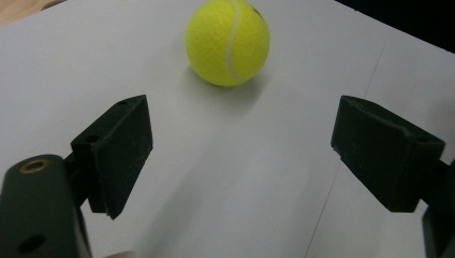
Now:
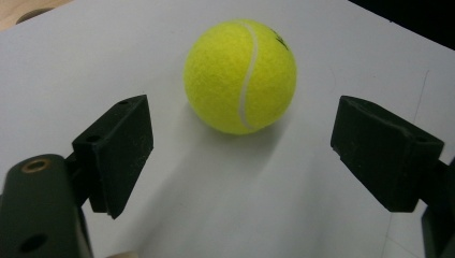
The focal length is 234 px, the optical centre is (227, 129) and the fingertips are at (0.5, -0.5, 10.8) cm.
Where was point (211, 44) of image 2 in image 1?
[206, 12]
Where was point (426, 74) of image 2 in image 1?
[382, 52]
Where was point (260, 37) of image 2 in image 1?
[240, 6]
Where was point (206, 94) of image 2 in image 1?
[203, 49]
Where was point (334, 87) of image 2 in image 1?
[305, 59]
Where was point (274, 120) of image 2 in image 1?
[254, 72]
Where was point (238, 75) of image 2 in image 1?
[225, 32]
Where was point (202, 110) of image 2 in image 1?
[199, 63]
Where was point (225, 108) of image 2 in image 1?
[217, 59]
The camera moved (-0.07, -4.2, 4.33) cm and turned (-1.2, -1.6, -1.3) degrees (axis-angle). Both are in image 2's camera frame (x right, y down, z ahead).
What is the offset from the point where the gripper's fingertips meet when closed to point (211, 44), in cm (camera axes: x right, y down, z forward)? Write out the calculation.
Same point in image 1: (206, 12)
Lens distortion: small
With the camera's turn undone = (206, 12) rotated by (1.2, 1.6, 1.3) degrees = (215, 6)
Shift in y = 6 - 44 = -38 px
Pixels from centre = 6 - 129 = -123 px
Depth = (focal length * move down - pixels from centre * move ahead) / shift = (234 * (-4.2) - (-123) * 4.33) / (-38) = (-982.8 - (-532.59)) / (-38) = -450.21 / (-38) = 11.8 cm
Right of the camera = (x - centre x) * depth / focal length = (211 - 227) * 11.8 / 234 = -0.8 cm
Down from the camera = (y - centre y) * depth / focal length = (44 - 129) * 11.8 / 234 = -4.3 cm
Offset = (right, down, depth) - fingertips = (-0.8, -4.3, 11.8) - (0.5, -0.5, 10.8) = (-1.3, -3.8, 1.0) cm
Is that point where the fingertips would close? no
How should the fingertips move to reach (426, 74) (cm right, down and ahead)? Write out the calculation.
Same point in image 1: (382, 52)
Lens distortion: small
With the camera's turn undone = (382, 52) rotated by (1.2, 1.6, 1.3) degrees = (395, 49)
Shift in x = 395 - 426 = -31 px
Pixels from centre = 395 - 227 = 168 px
Depth = (focal length * move right - pixels from centre * move ahead) / shift = (234 * (-0.07) - 168 * 4.33) / (-31) = (-16.38 - 727.44) / (-31) = -743.82 / (-31) = 24.0 cm
Right of the camera ≈ 20.7 cm
Down from the camera ≈ -5.6 cm
Offset = (right, down, depth) - fingertips = (20.7, -5.6, 24.0) - (0.5, -0.5, 10.8) = (20.2, -5.1, 13.2) cm
Is that point where the fingertips would close? no
